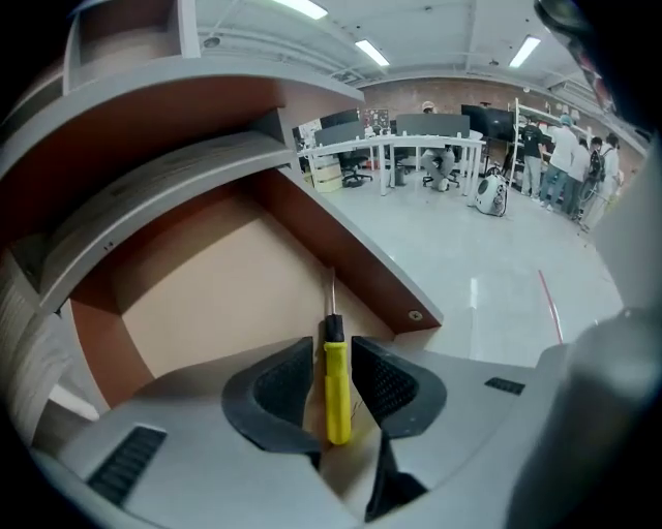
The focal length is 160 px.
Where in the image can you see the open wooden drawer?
(206, 301)

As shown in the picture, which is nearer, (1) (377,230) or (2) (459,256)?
(2) (459,256)

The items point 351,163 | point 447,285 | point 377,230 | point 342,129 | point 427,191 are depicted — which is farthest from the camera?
point 351,163

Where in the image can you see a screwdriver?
(336, 393)

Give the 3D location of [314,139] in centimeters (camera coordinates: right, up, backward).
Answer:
(-25.3, 197.4, -214.9)

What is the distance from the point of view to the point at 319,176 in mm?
2646

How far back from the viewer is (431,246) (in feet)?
3.614

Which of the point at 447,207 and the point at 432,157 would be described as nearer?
the point at 447,207

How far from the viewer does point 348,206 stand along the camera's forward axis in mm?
2067

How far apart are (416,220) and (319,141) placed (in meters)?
1.940

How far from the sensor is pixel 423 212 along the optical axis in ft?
5.159

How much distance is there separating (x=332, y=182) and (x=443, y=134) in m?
1.964

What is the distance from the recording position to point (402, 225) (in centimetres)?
141.9

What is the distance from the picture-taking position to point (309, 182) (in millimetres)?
2705

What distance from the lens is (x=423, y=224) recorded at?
1368 millimetres

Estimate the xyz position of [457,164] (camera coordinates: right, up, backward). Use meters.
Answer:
(3.475, 2.649, -3.150)

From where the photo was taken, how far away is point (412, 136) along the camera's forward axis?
139.3cm

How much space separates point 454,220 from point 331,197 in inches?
72.70

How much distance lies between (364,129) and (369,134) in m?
0.097
